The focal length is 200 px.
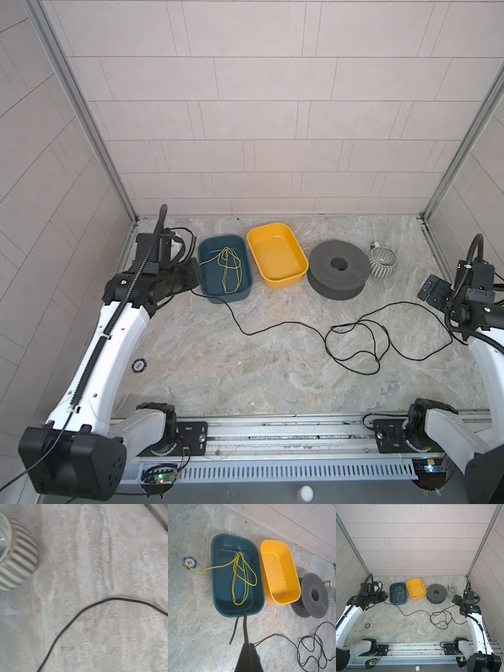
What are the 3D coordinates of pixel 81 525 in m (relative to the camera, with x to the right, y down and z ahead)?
(-0.002, -0.095, 0.332)

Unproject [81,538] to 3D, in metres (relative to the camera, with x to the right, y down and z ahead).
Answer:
(-0.002, -0.074, 0.327)

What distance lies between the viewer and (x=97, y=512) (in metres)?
0.33

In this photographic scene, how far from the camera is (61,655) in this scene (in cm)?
29.5

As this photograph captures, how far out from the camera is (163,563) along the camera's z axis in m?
0.28

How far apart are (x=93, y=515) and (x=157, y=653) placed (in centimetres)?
22.1

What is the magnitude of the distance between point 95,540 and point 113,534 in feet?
0.10

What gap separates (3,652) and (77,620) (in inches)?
4.56

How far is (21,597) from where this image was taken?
12.99 inches

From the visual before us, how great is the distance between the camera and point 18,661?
1.014 ft

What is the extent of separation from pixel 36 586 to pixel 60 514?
119 mm

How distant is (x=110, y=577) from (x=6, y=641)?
17.5 centimetres

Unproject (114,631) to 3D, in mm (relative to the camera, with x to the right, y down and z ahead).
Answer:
(44, 57, 283)

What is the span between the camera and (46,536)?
0.34 m

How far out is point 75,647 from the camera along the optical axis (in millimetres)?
292

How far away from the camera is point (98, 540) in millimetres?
319

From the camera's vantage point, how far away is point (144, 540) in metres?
0.30
